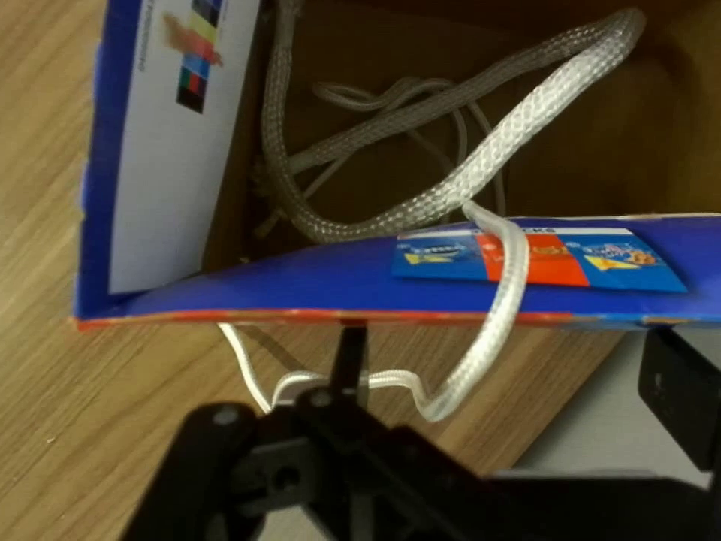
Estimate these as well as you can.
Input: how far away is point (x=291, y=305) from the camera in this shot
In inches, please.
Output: 5.4 inches.
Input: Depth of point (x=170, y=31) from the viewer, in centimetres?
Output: 14.6 centimetres.
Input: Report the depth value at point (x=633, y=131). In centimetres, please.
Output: 34.7 centimetres.
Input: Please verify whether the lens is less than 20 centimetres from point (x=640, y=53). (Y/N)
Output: N.
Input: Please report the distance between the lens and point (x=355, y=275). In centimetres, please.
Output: 15.4 centimetres.
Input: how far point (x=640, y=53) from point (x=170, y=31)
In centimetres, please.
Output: 30.4 centimetres.
